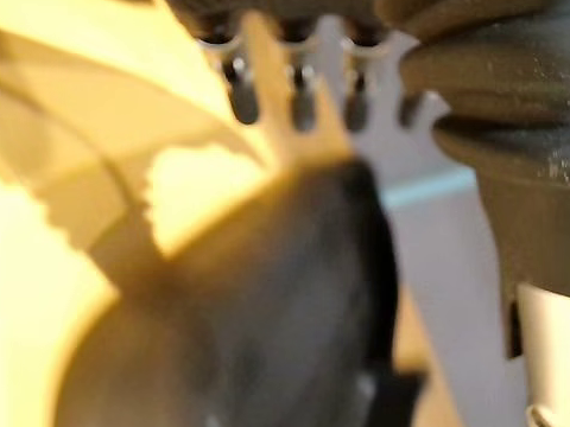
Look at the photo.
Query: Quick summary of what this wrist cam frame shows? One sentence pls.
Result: A blurry close-up of a rounded dark object in front of a grey surface with a row of slots along the top, a ribbed dark part at the upper right, and bright yellow light on the left.
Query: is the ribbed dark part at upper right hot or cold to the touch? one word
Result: Unknown
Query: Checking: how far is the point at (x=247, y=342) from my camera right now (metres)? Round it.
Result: 0.16m
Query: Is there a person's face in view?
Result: No, there's no face in view.
